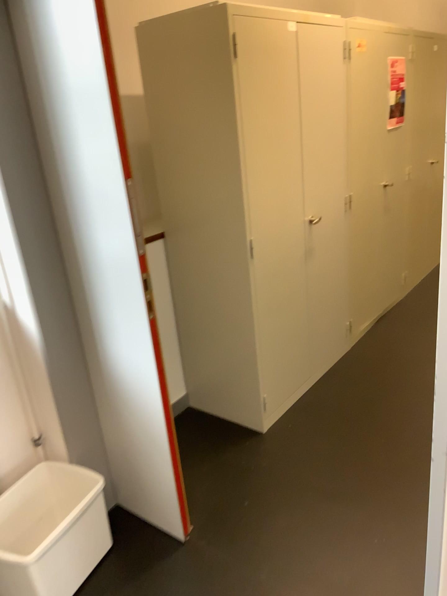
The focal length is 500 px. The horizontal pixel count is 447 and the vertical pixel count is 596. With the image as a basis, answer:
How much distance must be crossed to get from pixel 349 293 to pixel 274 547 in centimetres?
173

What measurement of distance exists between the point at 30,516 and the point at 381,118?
2913mm

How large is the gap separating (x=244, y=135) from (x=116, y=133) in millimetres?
826

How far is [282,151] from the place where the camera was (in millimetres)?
2258

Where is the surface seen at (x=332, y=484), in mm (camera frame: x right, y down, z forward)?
(468, 816, 2113)

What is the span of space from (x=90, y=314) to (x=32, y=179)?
0.48 metres

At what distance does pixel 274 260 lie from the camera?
92.3 inches

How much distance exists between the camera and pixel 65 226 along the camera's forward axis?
64.8 inches

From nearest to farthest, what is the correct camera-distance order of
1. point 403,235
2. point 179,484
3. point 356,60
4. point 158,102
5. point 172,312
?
point 179,484 < point 158,102 < point 172,312 < point 356,60 < point 403,235

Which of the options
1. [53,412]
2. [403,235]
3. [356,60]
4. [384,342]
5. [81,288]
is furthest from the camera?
[403,235]

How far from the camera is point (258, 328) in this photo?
230 cm

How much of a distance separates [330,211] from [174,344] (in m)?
1.13

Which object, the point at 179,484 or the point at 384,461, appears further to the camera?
the point at 384,461

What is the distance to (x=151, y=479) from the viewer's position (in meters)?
1.85

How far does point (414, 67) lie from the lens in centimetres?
361

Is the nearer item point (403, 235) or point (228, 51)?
point (228, 51)

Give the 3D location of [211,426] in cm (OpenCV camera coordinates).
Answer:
(-6, 70, 259)

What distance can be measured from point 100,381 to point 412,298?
9.69 ft

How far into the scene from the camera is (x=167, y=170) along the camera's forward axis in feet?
7.40

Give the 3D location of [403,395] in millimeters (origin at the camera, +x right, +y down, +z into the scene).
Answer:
(966, 559, 2674)

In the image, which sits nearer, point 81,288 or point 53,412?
point 81,288

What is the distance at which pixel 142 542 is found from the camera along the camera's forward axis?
1934 millimetres

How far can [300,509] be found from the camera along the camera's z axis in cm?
200
